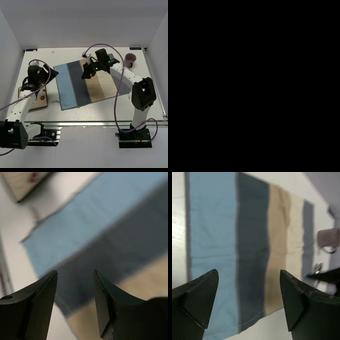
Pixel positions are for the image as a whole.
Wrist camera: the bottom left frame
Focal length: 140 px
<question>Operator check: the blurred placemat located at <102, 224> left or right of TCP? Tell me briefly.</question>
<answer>Right, that's it.</answer>
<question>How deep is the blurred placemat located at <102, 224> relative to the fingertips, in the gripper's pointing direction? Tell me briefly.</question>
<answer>16.4 cm or so.</answer>
